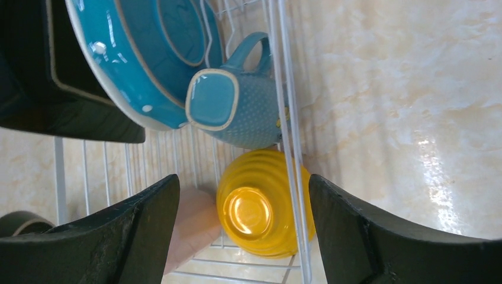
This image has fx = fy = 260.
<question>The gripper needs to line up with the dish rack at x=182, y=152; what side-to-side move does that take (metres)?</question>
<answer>0.098 metres left</answer>
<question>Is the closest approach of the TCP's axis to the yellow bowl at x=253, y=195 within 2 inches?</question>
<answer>No</answer>
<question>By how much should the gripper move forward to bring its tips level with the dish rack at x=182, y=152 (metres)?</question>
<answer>0.155 metres</answer>
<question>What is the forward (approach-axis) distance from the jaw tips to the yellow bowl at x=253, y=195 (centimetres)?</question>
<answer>4.2 centimetres</answer>
